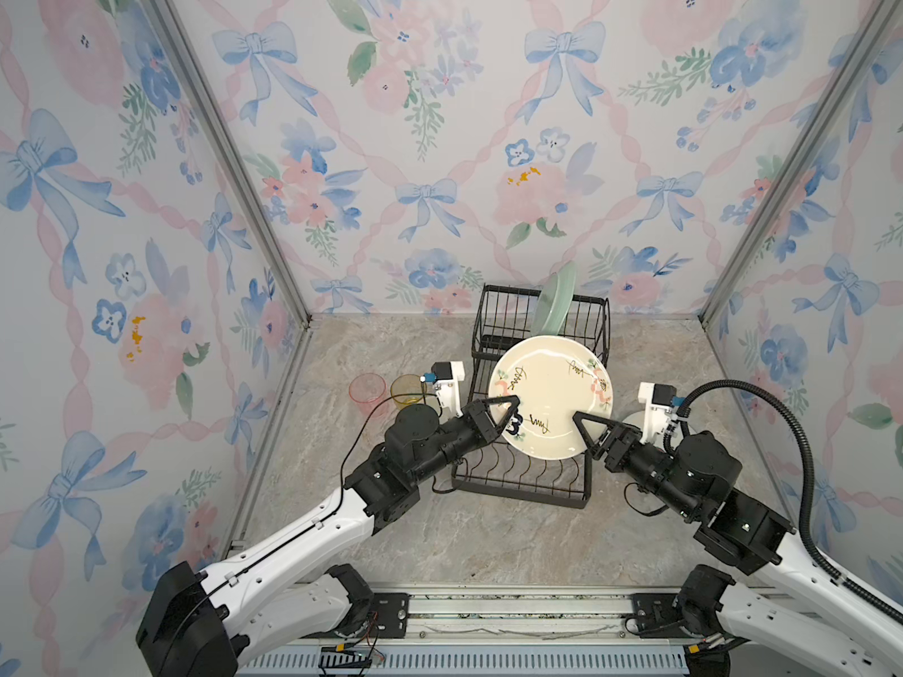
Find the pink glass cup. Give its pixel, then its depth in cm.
(362, 387), 96.6 cm
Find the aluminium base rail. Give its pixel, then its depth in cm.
(592, 632), 73.9 cm
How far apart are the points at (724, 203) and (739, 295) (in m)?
0.262
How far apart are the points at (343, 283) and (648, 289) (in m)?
0.863
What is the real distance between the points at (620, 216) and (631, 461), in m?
0.666
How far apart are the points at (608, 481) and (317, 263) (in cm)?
90.8
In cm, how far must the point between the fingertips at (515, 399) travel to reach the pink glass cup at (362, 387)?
42.9
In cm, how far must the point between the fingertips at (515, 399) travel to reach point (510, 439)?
6.8
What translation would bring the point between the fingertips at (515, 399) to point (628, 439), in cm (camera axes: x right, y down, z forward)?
14.9, 4.6, -10.4
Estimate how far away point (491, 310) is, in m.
0.938
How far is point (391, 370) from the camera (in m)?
1.110
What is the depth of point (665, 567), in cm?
81.0
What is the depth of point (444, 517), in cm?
86.9
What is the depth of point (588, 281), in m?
1.180
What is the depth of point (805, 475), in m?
0.465
